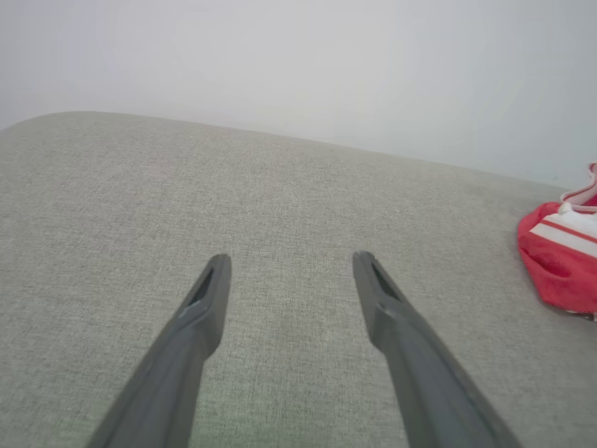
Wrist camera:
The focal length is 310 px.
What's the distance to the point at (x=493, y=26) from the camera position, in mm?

approximately 465 millimetres

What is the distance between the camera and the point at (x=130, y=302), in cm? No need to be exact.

approximately 18 centimetres

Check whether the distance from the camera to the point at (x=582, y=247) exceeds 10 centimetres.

yes

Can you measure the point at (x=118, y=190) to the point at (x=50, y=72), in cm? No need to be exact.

approximately 44 centimetres

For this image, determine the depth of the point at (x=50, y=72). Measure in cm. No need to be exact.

approximately 51 centimetres

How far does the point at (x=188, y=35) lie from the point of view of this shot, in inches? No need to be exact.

approximately 18 inches

